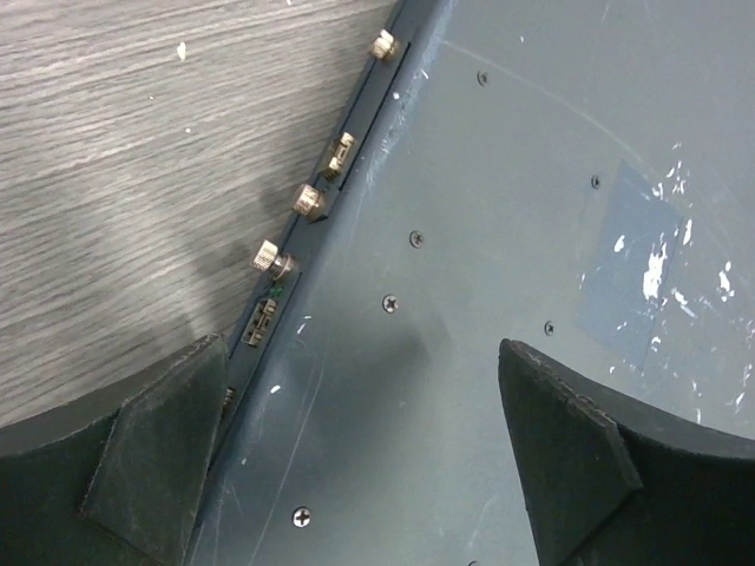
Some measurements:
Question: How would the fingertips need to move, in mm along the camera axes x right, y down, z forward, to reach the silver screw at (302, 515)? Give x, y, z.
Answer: (-17, 50, 0)

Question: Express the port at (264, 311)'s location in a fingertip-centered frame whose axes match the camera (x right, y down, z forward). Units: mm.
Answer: (-30, -10, 9)

